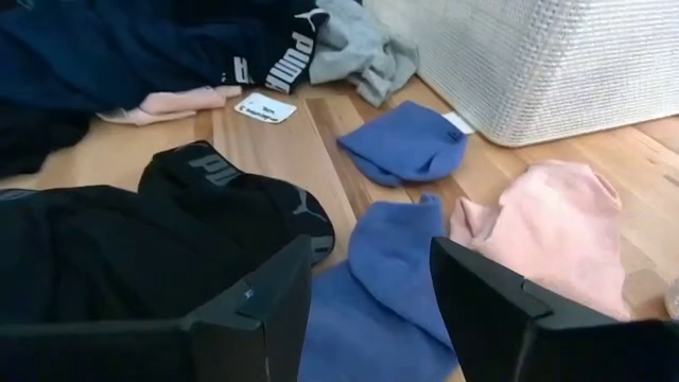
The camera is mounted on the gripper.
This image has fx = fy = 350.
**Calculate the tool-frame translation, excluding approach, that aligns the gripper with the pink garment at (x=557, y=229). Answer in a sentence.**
It's 0.125 meters to the right and 0.043 meters down.

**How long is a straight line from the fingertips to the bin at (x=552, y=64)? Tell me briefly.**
0.220 meters, roughly.

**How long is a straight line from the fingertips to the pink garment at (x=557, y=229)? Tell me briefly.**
0.166 meters, roughly.

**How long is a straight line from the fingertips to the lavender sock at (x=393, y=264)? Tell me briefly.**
0.090 meters, roughly.

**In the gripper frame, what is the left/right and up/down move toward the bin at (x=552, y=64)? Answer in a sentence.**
The in-plane displacement from the gripper axis to the bin at (x=552, y=64) amounts to 0.135 meters to the right and 0.056 meters up.

